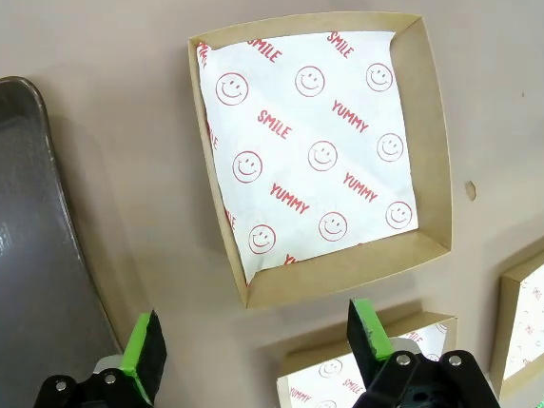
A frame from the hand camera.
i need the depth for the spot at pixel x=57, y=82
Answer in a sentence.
In camera coordinates, the spot at pixel x=57, y=82 has a depth of 16.7 cm.

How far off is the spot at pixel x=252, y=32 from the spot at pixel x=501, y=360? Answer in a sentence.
The spot at pixel x=501, y=360 and the spot at pixel x=252, y=32 sit about 33.1 cm from each other.

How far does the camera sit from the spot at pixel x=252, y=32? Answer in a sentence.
The scene depth at the spot at pixel x=252, y=32 is 16.0 cm.

